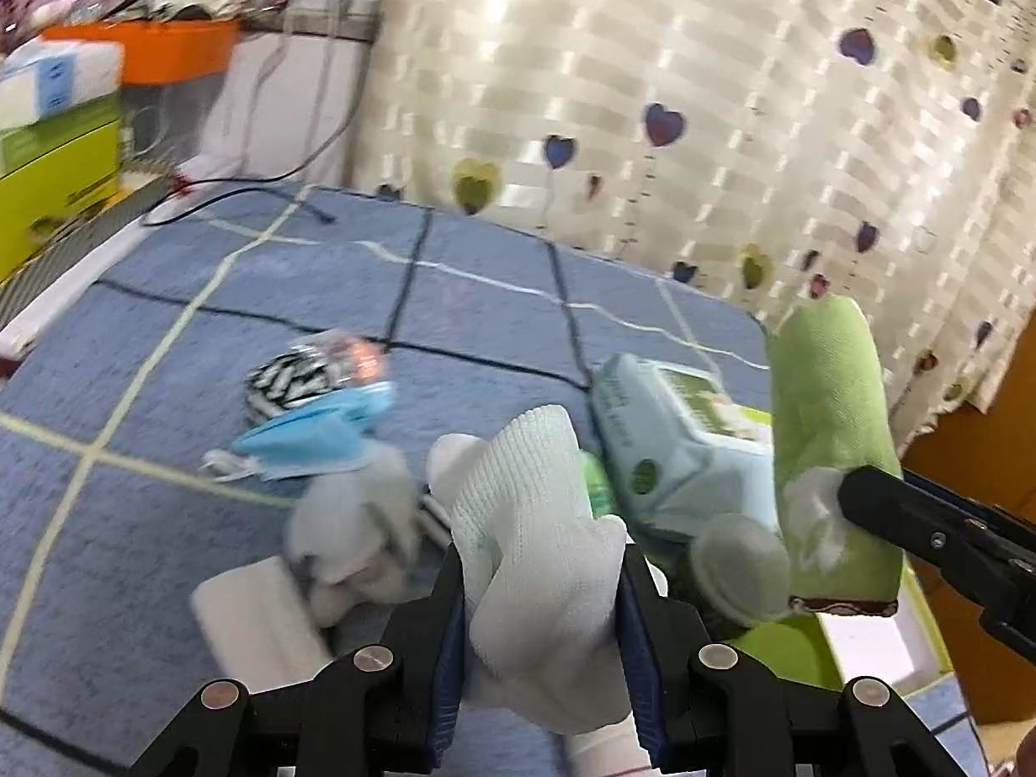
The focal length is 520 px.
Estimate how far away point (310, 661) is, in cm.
17.9
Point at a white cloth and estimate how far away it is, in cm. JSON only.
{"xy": [539, 563], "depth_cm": 9.3}
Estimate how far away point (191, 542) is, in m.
0.211
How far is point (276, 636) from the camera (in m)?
0.181
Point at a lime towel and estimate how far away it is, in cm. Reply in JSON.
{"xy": [829, 407], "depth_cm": 15.1}
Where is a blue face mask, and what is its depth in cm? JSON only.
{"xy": [315, 438], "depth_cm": 21.4}
